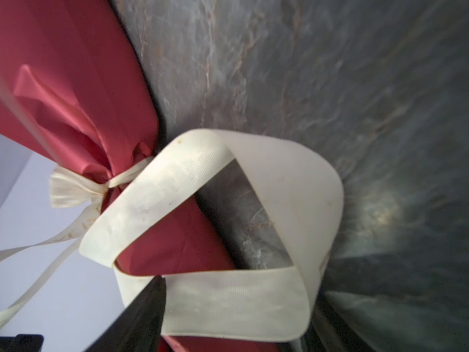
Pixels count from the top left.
[INFO] alignment offset from the gripper axis to the knot: Left by 9.8 cm, up by 2.2 cm
[INFO] end effector to the knot axial: 4.5 cm
